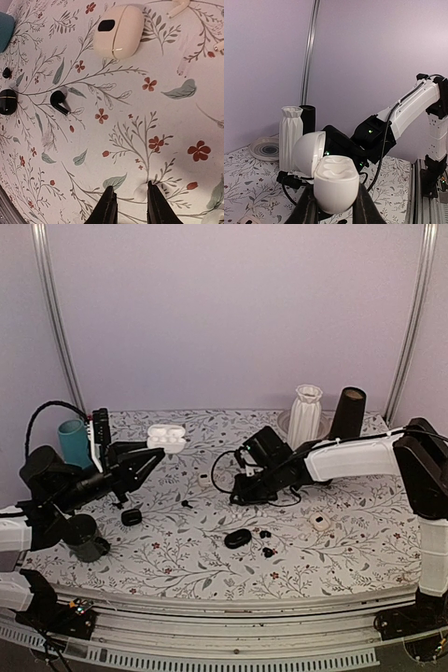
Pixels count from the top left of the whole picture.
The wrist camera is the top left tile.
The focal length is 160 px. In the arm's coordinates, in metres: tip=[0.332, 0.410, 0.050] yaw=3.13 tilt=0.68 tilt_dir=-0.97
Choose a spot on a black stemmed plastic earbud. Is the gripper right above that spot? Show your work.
Black stemmed plastic earbud: at (59, 102)
Going straight down, the gripper lands at: (151, 174)
Error right in the picture ≈ -0.103 m
Error up in the picture ≈ 0.069 m
Picture right, in the arm's axes = (cos(yaw), sin(yaw)) = (cos(3.13), sin(3.13)) = (-1.000, 0.012)
Picture up, in the arm's axes = (-sin(yaw), cos(yaw)) = (-0.012, -1.000)
Move = error right × picture right + error up × picture up = -0.103 × (-1.000, 0.012) + 0.069 × (-0.012, -1.000) = (0.102, -0.070) m
New position = tip + move = (0.332, 0.410) + (0.102, -0.070) = (0.434, 0.340) m
Length of the move = √(0.102² + (-0.070)²) = 0.124 m
Lined up (within 0.02 m)? 0.124 ≥ 0.02, so no
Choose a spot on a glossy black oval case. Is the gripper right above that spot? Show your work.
Glossy black oval case: at (7, 101)
Going straight down, the gripper lands at: (151, 174)
Error right in the picture ≈ -0.229 m
Error up in the picture ≈ 0.080 m
Picture right, in the arm's axes = (cos(yaw), sin(yaw)) = (cos(3.13), sin(3.13)) = (-1.000, 0.012)
Picture up, in the arm's axes = (-sin(yaw), cos(yaw)) = (-0.012, -1.000)
Move = error right × picture right + error up × picture up = -0.229 × (-1.000, 0.012) + 0.080 × (-0.012, -1.000) = (0.228, -0.083) m
New position = tip + move = (0.332, 0.410) + (0.228, -0.083) = (0.560, 0.327) m
Length of the move = √(0.228² + (-0.083)²) = 0.243 m
Lined up (within 0.02 m)? 0.243 ≥ 0.02, so no
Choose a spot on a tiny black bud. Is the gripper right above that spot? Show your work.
Tiny black bud: at (7, 73)
Going straight down, the gripper lands at: (151, 174)
Error right in the picture ≈ -0.270 m
Error up in the picture ≈ 0.140 m
Picture right, in the arm's axes = (cos(yaw), sin(yaw)) = (cos(3.13), sin(3.13)) = (-1.000, 0.012)
Picture up, in the arm's axes = (-sin(yaw), cos(yaw)) = (-0.012, -1.000)
Move = error right × picture right + error up × picture up = -0.270 × (-1.000, 0.012) + 0.140 × (-0.012, -1.000) = (0.268, -0.143) m
New position = tip + move = (0.332, 0.410) + (0.268, -0.143) = (0.600, 0.267) m
Length of the move = √(0.268² + (-0.143)²) = 0.304 m
Lined up (within 0.02 m)? 0.304 ≥ 0.02, so no
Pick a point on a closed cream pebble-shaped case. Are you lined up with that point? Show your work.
Closed cream pebble-shaped case: at (118, 31)
Going straight down, the gripper lands at: (151, 174)
Error right in the picture ≈ -0.016 m
Error up in the picture ≈ 0.118 m
Picture right, in the arm's axes = (cos(yaw), sin(yaw)) = (cos(3.13), sin(3.13)) = (-1.000, 0.012)
Picture up, in the arm's axes = (-sin(yaw), cos(yaw)) = (-0.012, -1.000)
Move = error right × picture right + error up × picture up = -0.016 × (-1.000, 0.012) + 0.118 × (-0.012, -1.000) = (0.015, -0.118) m
New position = tip + move = (0.332, 0.410) + (0.015, -0.118) = (0.347, 0.292) m
Length of the move = √(0.015² + (-0.118)²) = 0.119 m
Lined up (within 0.02 m)? 0.119 ≥ 0.02, so no
